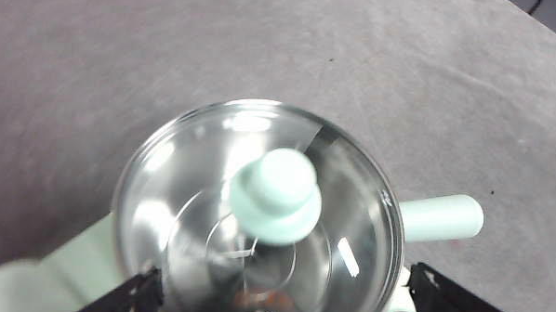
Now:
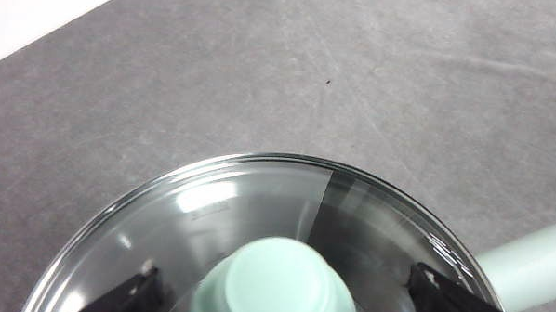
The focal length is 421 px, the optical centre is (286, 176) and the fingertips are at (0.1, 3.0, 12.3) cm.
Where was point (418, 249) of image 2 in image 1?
[364, 188]
